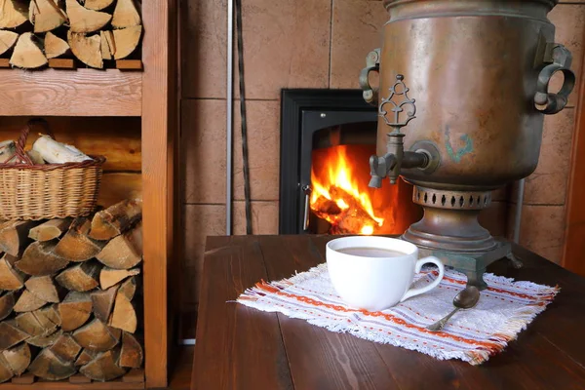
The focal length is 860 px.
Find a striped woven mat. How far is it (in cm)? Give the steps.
Pixel: (413, 311)
Edge pixels: (238, 299), (530, 320)
Size in the image = sqrt((530 - 238)**2 + (320 - 299)**2) = 293 px
Actual size ~ 33.0 cm
Distance from the camera = focal length * actual size / size in the image = 860 * 33.0 / 293 = 96.9 cm
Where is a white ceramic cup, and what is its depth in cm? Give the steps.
Pixel: (376, 272)
Edge pixels: (328, 267), (442, 277)
Size in the image = sqrt((442 - 328)**2 + (277 - 267)**2) = 114 px
Actual size ~ 12.7 cm
Distance from the camera = focal length * actual size / size in the image = 860 * 12.7 / 114 = 95.8 cm
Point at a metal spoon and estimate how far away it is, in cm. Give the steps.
Pixel: (459, 303)
Edge pixels: (431, 331), (477, 289)
Size in the image = sqrt((477 - 431)**2 + (331 - 289)**2) = 62 px
Actual size ~ 7.1 cm
Distance from the camera = focal length * actual size / size in the image = 860 * 7.1 / 62 = 98.5 cm
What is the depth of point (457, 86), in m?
1.06
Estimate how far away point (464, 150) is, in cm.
106.9
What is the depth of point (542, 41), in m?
1.07
